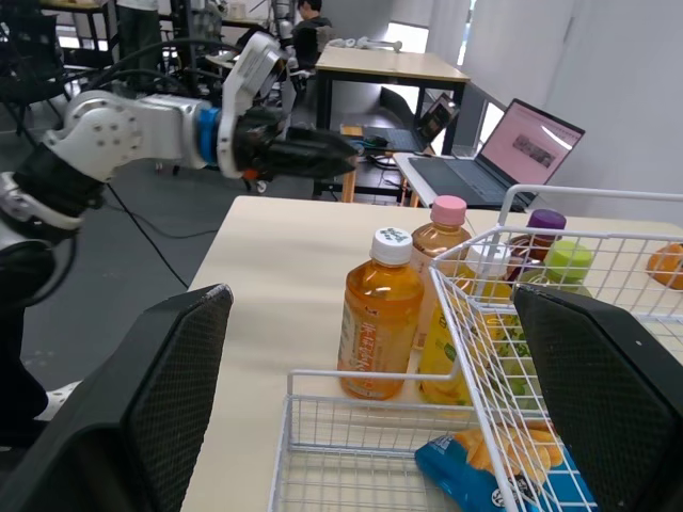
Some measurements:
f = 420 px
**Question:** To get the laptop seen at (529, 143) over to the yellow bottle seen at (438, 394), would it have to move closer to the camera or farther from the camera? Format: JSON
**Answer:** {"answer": "closer"}

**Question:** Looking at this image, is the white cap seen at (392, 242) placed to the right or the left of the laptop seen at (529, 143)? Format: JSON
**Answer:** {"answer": "left"}

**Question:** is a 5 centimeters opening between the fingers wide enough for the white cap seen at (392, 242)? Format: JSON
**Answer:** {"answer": true}

